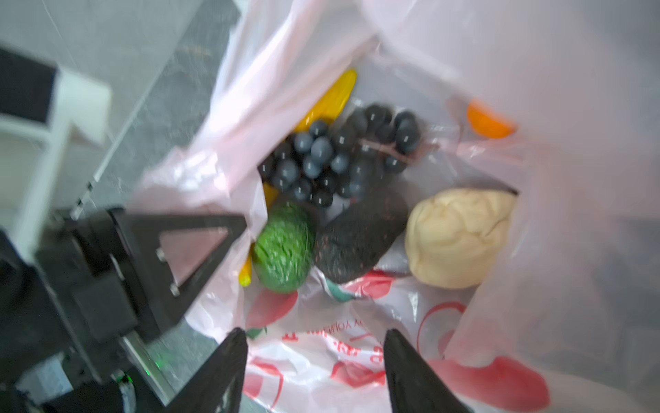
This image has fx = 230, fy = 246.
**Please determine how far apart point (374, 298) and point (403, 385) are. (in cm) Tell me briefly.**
About 13.8 cm.

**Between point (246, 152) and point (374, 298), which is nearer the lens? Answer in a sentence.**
Point (246, 152) is closer.

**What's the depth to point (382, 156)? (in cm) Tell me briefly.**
Approximately 18.6 cm.

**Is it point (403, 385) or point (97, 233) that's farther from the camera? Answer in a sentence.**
That's point (97, 233).

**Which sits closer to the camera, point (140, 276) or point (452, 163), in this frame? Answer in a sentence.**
Point (140, 276) is closest.

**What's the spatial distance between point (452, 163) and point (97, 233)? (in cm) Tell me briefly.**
About 25.4 cm, straight-line.

